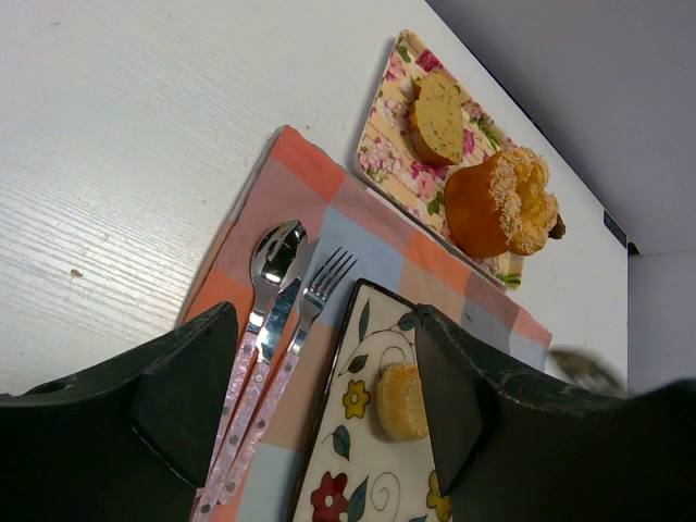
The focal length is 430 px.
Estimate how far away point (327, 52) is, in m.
0.42
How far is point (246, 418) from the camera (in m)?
0.31
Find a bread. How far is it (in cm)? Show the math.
Position in the image: (436, 122)
Opposite edges: (436, 72), (436, 165)
Apparent span = 165 − 72 = 93 px
Real span ≈ 11.0 cm
Depth = focal length × real span ÷ apparent span = 430 × 11.0 ÷ 93 = 50.9 cm
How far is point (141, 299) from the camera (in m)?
0.28
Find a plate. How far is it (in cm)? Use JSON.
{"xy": [385, 162], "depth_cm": 44.9}
